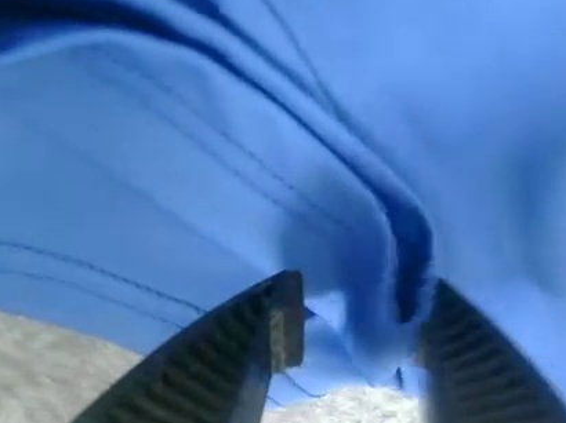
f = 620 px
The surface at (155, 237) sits 5 in from the camera.
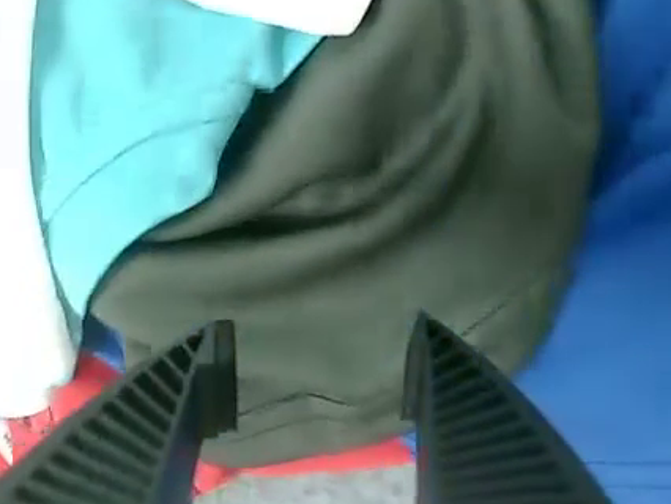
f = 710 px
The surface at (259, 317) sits 7 in from the camera.
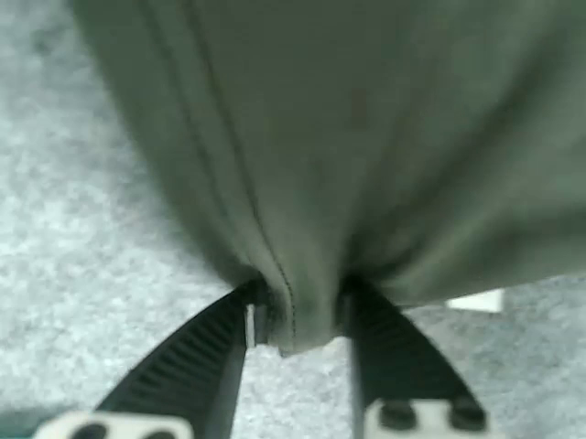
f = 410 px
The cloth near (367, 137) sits 4 in from the camera.
